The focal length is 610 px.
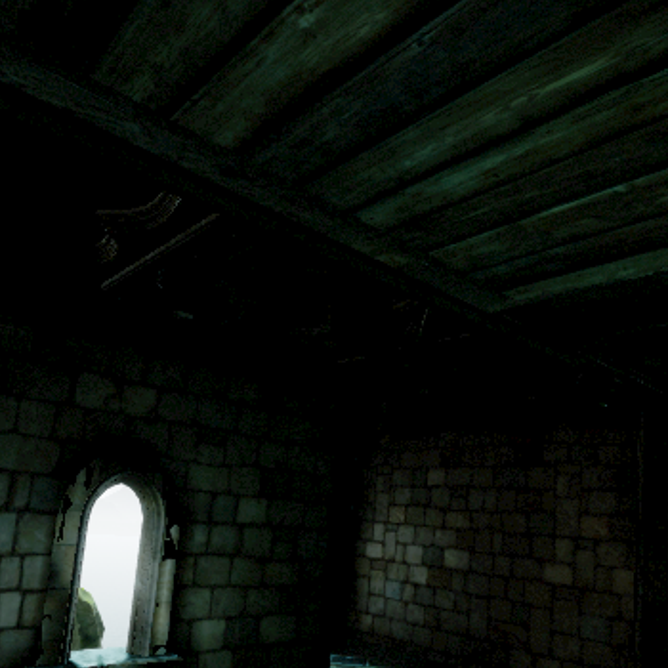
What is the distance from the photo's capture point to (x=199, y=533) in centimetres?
669

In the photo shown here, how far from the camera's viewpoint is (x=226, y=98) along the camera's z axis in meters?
2.99

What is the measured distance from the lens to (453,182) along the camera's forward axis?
136 inches

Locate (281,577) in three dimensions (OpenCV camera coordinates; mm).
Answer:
(-653, 3075, 7273)

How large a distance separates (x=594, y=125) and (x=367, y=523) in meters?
10.1

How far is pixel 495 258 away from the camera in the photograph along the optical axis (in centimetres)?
429

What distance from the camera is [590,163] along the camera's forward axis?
3183 millimetres

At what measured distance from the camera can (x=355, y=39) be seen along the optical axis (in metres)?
2.59

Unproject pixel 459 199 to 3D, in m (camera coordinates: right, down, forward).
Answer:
(0.72, -0.73, 3.62)

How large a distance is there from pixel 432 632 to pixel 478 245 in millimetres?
8207

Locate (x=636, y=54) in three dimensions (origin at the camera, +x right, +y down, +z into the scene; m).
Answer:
(1.16, -1.04, 2.52)

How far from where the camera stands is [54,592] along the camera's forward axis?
5609 millimetres

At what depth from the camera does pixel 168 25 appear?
2.62m

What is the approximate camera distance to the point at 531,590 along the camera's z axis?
28.9ft

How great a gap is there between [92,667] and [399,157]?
210 inches

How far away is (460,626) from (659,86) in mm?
9087

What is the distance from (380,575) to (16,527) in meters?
7.40
